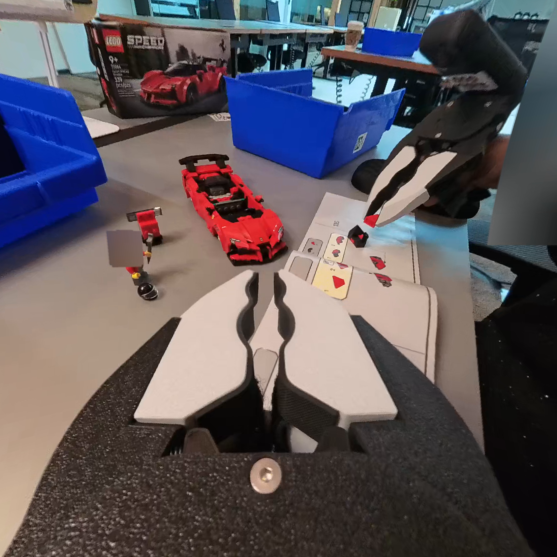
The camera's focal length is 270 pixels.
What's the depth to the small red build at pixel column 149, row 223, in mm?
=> 255
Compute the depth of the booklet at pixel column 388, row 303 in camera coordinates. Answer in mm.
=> 215
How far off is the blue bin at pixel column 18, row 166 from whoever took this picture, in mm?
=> 322
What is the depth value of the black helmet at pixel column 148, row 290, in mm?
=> 215
